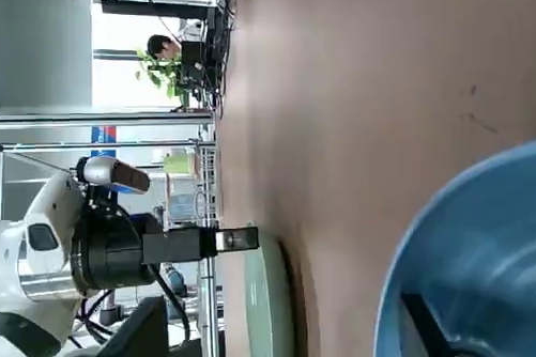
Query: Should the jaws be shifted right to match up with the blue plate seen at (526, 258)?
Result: yes
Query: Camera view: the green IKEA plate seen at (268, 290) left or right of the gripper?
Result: left
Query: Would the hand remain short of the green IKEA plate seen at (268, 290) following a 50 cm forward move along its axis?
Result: no
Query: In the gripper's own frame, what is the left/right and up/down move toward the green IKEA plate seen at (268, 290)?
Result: 3.3 cm left / 10.2 cm down
